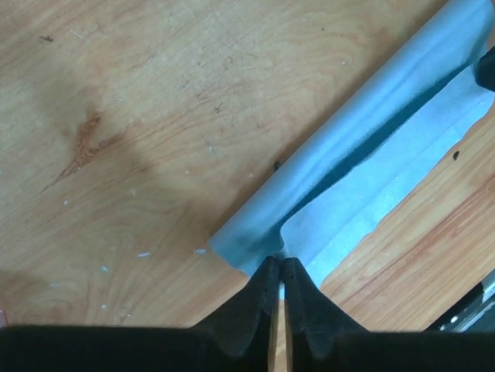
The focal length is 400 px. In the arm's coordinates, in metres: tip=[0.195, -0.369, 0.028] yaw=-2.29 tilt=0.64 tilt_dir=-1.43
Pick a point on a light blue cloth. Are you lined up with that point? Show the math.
Light blue cloth: at (379, 144)
Where the gripper would land if lowered vertically: (270, 250)
Gap right in the image ≈ 0.047 m
Gap up in the image ≈ 0.039 m
Image right, in the arm's axes = (cos(yaw), sin(yaw)) = (cos(-2.29), sin(-2.29)) = (-0.659, -0.752)
Image up, in the arm's axes = (-sin(yaw), cos(yaw)) = (0.752, -0.659)
Move = gap right × image right + gap up × image up = 0.047 × (-0.659, -0.752) + 0.039 × (0.752, -0.659) = (-0.002, -0.061) m
Goal = tip + move = (0.195, -0.369) + (-0.002, -0.061) = (0.193, -0.430) m
Length of the move = √((-0.002)² + (-0.061)²) = 0.061 m
Lined up (within 0.02 m)? 0.061 ≥ 0.02, so no
